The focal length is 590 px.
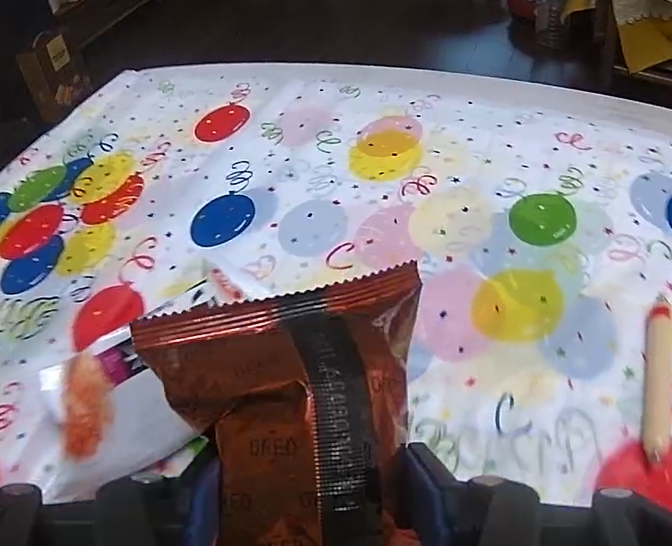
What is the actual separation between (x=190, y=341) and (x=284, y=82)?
1.164ft

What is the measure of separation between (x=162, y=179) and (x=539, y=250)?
0.239m

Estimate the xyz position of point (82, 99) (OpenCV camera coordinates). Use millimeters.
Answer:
(-979, -691, 2088)

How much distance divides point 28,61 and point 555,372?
7.276ft

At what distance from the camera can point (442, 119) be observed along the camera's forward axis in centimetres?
38.6

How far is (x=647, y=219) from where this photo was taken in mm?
302

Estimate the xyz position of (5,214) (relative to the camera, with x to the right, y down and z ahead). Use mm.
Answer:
(-238, -46, 379)

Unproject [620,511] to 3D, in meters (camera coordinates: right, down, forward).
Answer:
(0.045, 0.037, 0.080)

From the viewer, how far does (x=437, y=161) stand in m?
0.353

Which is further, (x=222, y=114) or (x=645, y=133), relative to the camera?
(x=222, y=114)

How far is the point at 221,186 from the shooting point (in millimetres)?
361

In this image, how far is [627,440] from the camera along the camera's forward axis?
0.214 m

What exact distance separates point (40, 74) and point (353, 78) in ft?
6.337

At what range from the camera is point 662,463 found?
0.204 metres

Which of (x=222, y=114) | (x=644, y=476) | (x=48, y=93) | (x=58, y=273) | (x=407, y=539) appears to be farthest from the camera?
(x=48, y=93)

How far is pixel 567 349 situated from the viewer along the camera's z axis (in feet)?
0.815

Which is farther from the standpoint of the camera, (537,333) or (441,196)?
(441,196)

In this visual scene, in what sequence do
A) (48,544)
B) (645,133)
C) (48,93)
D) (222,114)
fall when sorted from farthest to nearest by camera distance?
(48,93) > (222,114) > (645,133) > (48,544)

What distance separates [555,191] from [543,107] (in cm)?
9.9

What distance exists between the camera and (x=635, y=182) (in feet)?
1.061

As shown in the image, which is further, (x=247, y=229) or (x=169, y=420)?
(x=247, y=229)

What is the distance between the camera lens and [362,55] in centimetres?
209.2

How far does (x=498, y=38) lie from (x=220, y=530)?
2325 mm
